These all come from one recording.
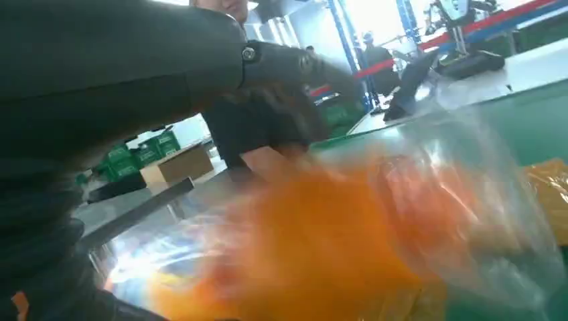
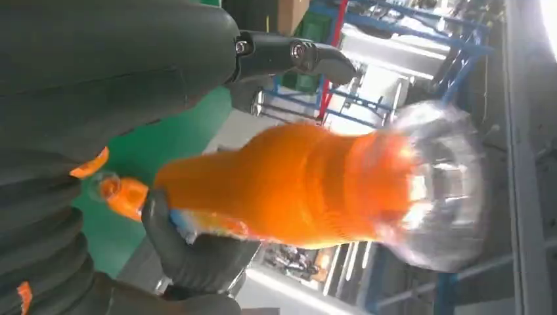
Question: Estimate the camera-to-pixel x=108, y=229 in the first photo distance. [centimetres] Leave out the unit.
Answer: 56

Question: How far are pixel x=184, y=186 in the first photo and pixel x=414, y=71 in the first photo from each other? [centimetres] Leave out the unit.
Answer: 66

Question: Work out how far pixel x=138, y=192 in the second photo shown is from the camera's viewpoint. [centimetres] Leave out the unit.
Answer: 64

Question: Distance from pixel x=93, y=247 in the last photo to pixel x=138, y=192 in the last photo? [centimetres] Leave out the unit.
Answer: 18

